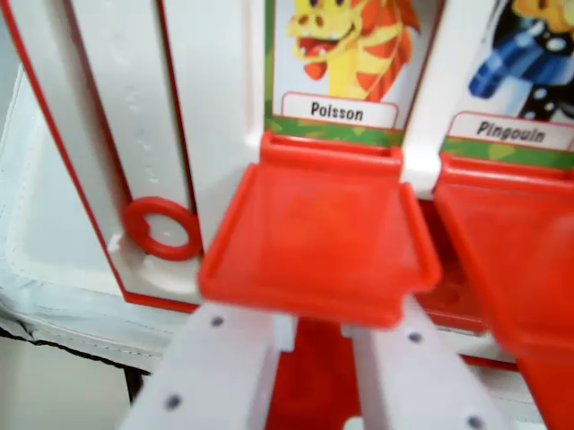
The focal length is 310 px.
depth at the white game board at (x=215, y=107) - 0.055 m
depth at the white stitched padded mat at (x=54, y=269) - 0.109 m
depth at the spot at pixel (x=474, y=333) - 0.079 m
depth at the spot at pixel (x=343, y=252) - 0.041 m
depth at the spot at pixel (x=153, y=263) - 0.087 m
depth at the spot at pixel (x=530, y=315) - 0.034 m
